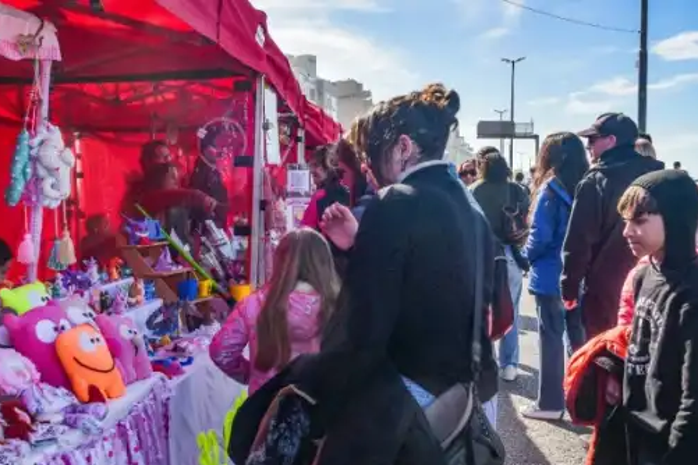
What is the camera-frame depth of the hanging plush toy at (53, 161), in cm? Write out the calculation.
Opposite edges: (52, 124), (56, 207)
Real span across the view ≈ 35.8 cm
Span in pixels = √((56 - 52)² + (207 - 124)²) = 83 px
Focal length ≈ 800 px
Distance from the camera = focal length · real span / span in pixels = 800 · 35.8 / 83 = 345.1 cm
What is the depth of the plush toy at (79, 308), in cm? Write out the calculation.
Opposite edges: (59, 301), (94, 325)
Real span across the view ≈ 16.9 cm
Span in pixels = √((94 - 59)² + (325 - 301)²) = 42 px
Distance from the camera = focal length · real span / span in pixels = 800 · 16.9 / 42 = 321.9 cm
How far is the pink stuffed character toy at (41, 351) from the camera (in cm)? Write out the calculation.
Opposite edges: (52, 303), (52, 386)
Real span across the view ≈ 29.5 cm
Span in pixels = 386 - 303 = 83 px
Distance from the camera = focal length · real span / span in pixels = 800 · 29.5 / 83 = 284.3 cm
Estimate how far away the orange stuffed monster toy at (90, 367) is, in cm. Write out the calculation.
Opposite edges: (72, 326), (104, 402)
Real span across the view ≈ 29.9 cm
Span in pixels = √((104 - 72)² + (402 - 326)²) = 82 px
Distance from the camera = focal length · real span / span in pixels = 800 · 29.9 / 82 = 291.7 cm
